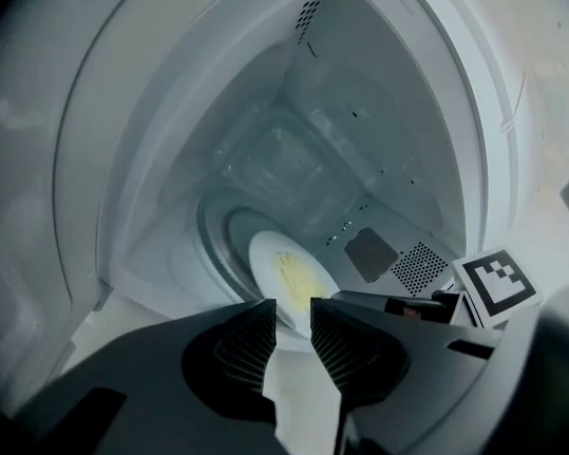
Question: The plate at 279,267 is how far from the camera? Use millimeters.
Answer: Approximately 169 millimetres

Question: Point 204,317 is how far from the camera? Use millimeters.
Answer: Approximately 73 millimetres

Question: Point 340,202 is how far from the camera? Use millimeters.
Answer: Approximately 358 millimetres

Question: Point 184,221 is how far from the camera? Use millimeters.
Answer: Approximately 137 millimetres

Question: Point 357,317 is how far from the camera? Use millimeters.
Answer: Approximately 70 millimetres

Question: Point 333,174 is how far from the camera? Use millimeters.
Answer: Approximately 326 millimetres

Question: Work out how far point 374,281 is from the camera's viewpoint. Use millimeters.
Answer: Approximately 234 millimetres

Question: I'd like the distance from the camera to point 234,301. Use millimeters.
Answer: Approximately 127 millimetres

